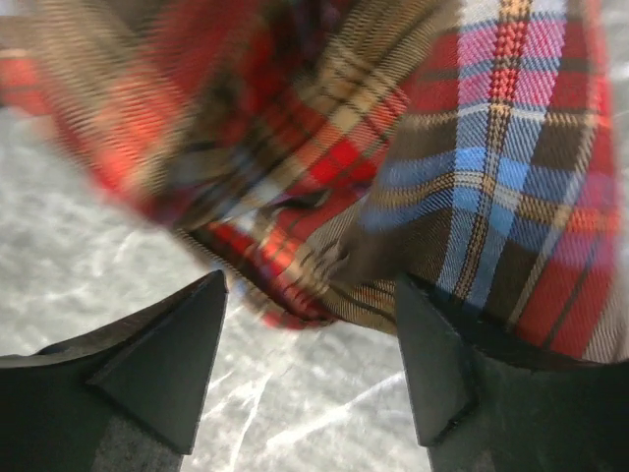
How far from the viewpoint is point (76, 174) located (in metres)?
0.237

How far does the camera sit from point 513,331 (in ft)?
0.355

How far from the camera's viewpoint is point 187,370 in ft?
0.353

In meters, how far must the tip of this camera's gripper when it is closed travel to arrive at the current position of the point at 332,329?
0.064

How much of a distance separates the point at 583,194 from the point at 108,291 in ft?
0.852

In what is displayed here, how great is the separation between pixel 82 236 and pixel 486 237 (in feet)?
0.798

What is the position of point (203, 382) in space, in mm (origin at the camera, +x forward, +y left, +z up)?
(122, 38, -47)

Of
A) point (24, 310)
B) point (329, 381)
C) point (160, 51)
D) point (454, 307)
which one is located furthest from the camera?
point (24, 310)

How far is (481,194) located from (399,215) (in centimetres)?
2.7

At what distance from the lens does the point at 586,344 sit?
0.103 metres

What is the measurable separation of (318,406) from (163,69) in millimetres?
190

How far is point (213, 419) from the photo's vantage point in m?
0.244

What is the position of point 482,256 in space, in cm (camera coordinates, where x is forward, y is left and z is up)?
(11.0, -4.5, -0.6)

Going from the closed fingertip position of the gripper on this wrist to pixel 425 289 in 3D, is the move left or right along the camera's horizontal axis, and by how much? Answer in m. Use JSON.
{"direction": "right", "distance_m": 0.037}

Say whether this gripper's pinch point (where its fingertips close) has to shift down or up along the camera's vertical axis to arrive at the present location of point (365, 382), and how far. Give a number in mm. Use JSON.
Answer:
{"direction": "down", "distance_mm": 60}

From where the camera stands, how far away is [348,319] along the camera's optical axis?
0.178 meters

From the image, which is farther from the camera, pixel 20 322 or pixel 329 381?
pixel 20 322

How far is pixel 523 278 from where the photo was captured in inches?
4.08

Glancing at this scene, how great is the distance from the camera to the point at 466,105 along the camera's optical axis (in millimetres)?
97

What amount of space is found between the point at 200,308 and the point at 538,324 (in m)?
0.097

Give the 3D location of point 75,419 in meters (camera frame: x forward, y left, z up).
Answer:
(0.061, 0.039, -0.029)

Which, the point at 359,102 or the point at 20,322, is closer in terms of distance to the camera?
the point at 359,102

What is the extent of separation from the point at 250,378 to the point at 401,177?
0.543 ft

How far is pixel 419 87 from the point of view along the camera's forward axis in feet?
0.345

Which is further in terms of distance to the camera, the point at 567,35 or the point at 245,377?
the point at 245,377

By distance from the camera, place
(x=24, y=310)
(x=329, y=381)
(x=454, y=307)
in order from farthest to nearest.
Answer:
1. (x=24, y=310)
2. (x=329, y=381)
3. (x=454, y=307)

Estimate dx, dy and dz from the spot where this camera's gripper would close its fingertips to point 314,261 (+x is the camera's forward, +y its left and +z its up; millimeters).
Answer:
(34, -1, 6)
